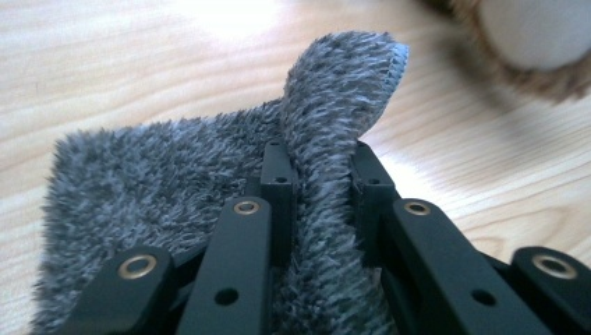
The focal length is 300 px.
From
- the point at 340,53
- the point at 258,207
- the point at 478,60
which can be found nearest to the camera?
the point at 258,207

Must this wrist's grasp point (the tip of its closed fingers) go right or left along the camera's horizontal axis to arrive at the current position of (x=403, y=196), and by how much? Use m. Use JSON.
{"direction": "right", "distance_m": 0.043}

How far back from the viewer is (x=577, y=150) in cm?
15.7

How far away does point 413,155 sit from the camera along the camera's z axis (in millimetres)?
146

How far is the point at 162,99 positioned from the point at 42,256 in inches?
3.19

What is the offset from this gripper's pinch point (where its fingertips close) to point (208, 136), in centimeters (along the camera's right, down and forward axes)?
(-3.9, -0.8, 1.0)

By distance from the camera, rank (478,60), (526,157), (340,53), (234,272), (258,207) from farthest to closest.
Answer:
(478,60) > (526,157) > (340,53) > (258,207) > (234,272)

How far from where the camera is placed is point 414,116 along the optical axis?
158 millimetres

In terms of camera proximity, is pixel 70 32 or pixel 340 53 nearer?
pixel 340 53

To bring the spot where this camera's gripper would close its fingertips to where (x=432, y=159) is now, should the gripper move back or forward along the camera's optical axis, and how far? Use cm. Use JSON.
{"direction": "forward", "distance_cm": 3.8}

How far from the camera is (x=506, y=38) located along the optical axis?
13.3 cm

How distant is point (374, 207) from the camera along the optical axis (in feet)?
0.26

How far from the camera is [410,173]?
14.1 cm

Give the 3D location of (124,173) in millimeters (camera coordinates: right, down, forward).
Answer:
(-61, 2, 107)

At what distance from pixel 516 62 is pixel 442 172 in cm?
5.8

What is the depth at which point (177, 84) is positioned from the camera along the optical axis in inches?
6.04

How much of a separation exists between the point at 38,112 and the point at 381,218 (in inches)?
6.24

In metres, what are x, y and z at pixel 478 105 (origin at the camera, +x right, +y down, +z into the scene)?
(0.101, -0.034, 0.165)

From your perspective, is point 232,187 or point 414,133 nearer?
point 232,187

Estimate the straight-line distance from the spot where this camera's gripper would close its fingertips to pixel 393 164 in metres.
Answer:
0.05

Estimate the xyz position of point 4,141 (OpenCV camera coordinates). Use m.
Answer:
(-0.126, -0.011, 0.131)

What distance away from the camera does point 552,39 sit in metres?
0.12

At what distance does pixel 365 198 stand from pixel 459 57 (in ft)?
0.49

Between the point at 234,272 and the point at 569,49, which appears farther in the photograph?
the point at 569,49

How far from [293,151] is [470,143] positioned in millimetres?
106

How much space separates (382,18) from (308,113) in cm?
13.6

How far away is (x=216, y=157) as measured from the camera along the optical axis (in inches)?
4.45
